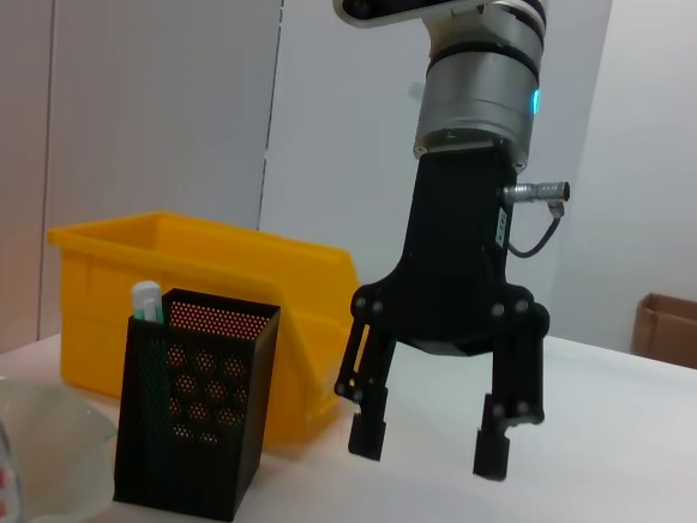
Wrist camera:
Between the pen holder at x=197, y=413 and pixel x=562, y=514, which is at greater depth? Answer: Pixel x=562, y=514.
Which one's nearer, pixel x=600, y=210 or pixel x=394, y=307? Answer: Pixel x=394, y=307.
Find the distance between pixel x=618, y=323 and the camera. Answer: About 2842 millimetres.
